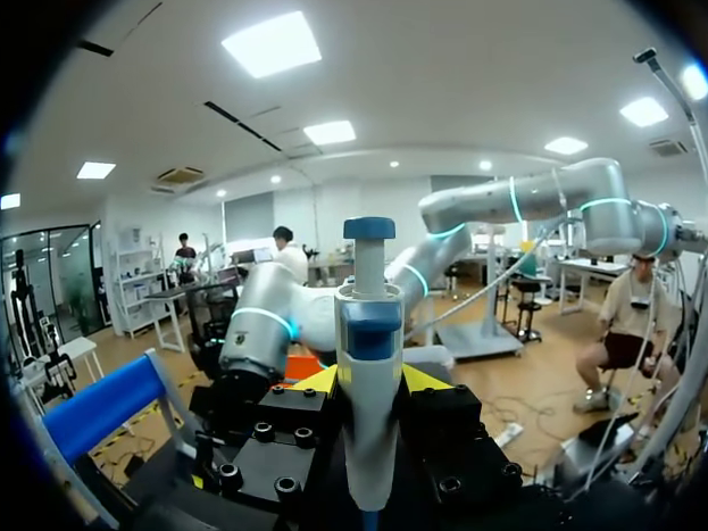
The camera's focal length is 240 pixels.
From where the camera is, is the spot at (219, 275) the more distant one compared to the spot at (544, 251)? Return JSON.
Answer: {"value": false}
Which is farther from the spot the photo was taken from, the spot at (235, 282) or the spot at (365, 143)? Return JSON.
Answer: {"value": "spot at (365, 143)"}
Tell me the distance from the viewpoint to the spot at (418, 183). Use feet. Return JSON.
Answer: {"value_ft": 16.7}
